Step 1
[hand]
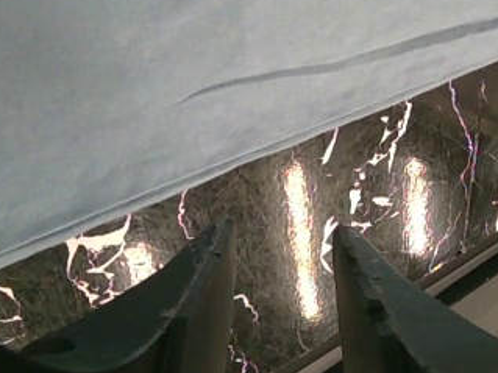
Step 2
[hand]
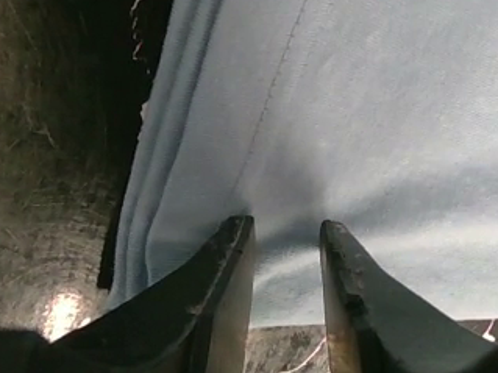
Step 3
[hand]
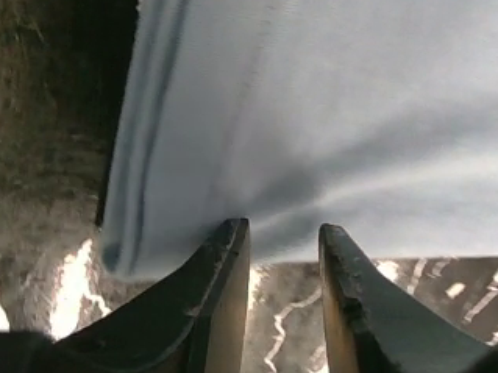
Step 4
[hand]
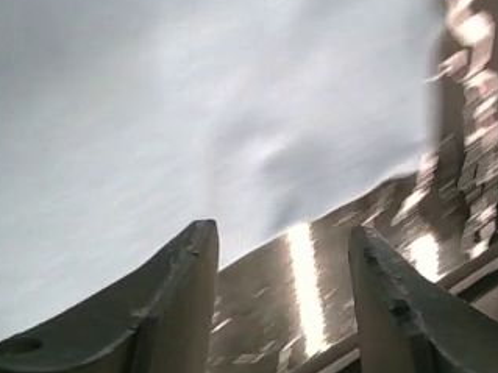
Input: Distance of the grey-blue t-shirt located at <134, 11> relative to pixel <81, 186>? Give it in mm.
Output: 73 mm
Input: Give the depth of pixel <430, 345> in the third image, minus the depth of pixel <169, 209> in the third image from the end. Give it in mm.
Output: -67 mm
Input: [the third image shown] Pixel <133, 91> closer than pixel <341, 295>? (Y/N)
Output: N
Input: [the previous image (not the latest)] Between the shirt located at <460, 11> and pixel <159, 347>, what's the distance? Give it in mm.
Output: 108 mm
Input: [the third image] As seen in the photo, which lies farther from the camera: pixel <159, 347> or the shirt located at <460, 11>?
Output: the shirt located at <460, 11>
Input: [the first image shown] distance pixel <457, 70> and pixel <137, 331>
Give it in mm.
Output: 245 mm
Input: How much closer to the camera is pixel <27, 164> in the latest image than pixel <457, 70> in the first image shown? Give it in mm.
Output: 51 mm
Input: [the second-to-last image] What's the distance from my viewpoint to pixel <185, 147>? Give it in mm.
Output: 138 mm
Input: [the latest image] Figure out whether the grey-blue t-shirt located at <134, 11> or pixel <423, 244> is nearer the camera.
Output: the grey-blue t-shirt located at <134, 11>
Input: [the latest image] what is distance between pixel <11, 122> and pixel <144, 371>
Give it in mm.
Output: 170 mm
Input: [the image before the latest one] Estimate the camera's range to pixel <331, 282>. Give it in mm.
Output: 126 mm
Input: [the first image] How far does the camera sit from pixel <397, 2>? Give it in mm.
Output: 245 mm
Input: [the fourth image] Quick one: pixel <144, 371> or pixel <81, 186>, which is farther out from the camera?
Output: pixel <81, 186>
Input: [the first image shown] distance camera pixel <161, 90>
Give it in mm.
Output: 209 mm
